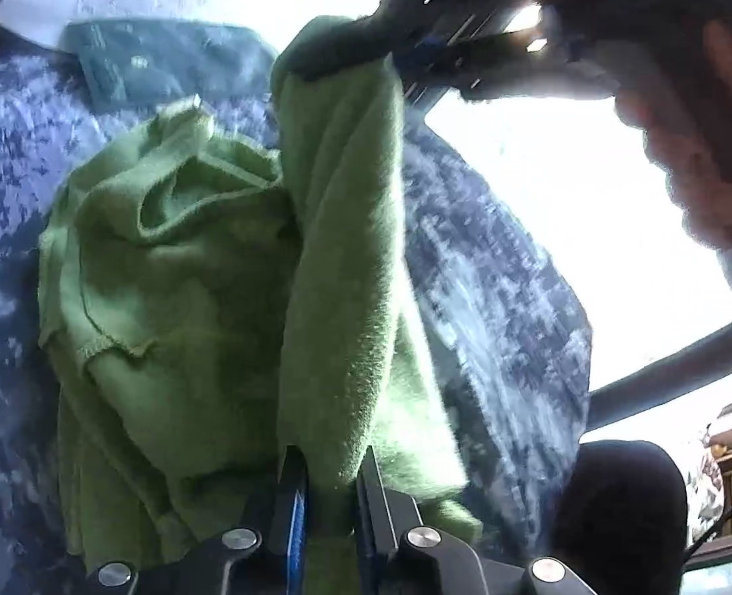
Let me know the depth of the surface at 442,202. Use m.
0.385
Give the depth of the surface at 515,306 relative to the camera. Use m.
0.375
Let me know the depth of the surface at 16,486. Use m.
0.140
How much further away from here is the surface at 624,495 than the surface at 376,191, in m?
0.188
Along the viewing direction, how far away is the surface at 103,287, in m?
0.164
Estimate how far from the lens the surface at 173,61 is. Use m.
0.302
